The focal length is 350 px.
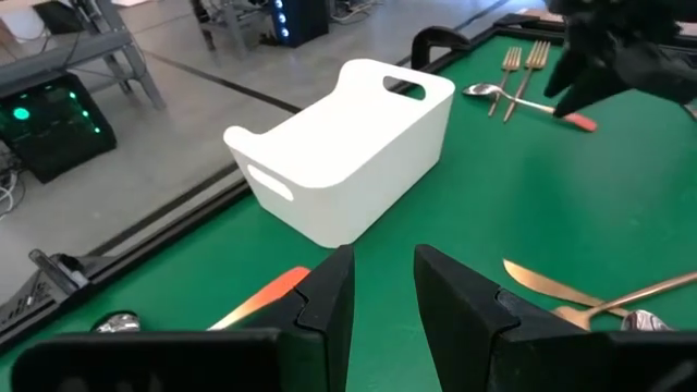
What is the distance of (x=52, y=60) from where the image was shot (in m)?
2.078

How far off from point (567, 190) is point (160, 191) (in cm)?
195.4

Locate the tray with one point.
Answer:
[349,152]

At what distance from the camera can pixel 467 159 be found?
1.260ft

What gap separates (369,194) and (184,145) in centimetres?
220.0

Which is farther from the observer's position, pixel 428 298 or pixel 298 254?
pixel 298 254

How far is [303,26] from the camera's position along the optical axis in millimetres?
3259

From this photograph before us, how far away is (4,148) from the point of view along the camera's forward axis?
2168 mm

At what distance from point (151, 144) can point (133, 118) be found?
51.5 cm

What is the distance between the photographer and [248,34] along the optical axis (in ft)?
11.606

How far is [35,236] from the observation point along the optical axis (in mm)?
1723

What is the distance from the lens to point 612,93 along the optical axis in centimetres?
31.1

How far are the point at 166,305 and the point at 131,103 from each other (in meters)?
3.067

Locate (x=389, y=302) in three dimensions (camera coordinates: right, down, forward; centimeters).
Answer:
(2.8, 7.8, 26.9)

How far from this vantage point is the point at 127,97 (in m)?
2.864

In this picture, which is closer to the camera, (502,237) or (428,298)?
(428,298)

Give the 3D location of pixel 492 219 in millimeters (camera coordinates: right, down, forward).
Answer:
(127, 18, 318)

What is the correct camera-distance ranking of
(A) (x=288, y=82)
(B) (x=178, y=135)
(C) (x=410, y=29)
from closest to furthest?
(B) (x=178, y=135)
(A) (x=288, y=82)
(C) (x=410, y=29)
